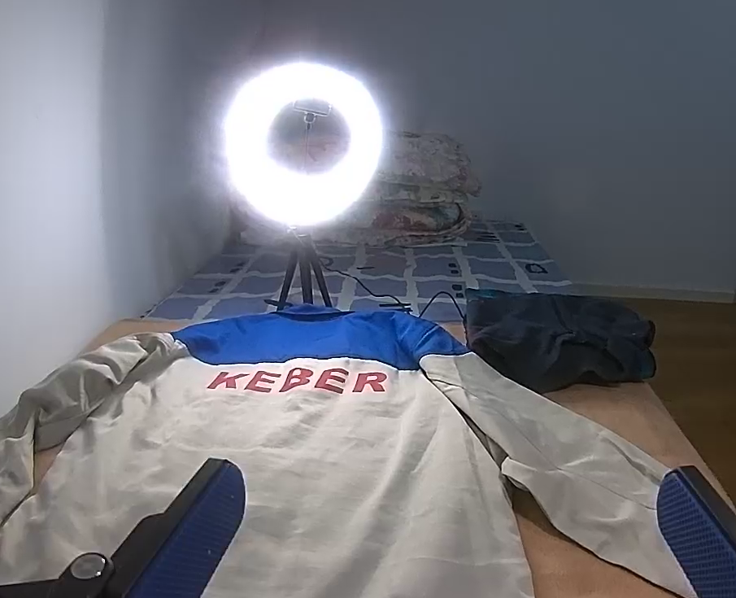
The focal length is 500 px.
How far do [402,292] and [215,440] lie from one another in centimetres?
63.0

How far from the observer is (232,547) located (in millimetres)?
427

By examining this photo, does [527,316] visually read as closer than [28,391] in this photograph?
No

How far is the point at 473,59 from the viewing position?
1707mm

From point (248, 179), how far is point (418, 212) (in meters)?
0.640

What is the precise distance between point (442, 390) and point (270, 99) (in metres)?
0.566

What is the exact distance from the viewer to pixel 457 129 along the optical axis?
5.933 feet

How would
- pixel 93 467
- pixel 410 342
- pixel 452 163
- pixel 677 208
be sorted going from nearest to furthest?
pixel 93 467
pixel 410 342
pixel 452 163
pixel 677 208

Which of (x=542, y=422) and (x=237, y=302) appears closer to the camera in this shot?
(x=542, y=422)

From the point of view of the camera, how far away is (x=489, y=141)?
1821 mm

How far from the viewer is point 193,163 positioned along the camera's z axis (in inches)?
51.27

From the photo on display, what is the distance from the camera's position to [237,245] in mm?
1449

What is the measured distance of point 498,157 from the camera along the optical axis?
1.846 m

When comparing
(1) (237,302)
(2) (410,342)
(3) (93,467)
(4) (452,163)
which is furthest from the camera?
(4) (452,163)

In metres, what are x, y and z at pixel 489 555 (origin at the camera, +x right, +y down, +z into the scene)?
(0.104, 0.233, 0.402)

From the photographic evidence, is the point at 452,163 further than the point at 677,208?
No

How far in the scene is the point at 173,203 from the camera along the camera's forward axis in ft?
3.978

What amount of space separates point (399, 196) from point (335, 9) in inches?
34.66

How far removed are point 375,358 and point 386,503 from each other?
0.294 meters

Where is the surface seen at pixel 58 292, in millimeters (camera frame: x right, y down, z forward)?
(-549, -13, 763)

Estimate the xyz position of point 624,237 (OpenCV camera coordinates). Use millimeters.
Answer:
(1107, -275, 1956)

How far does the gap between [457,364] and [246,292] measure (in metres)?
0.594

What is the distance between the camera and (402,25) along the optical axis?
1672 mm
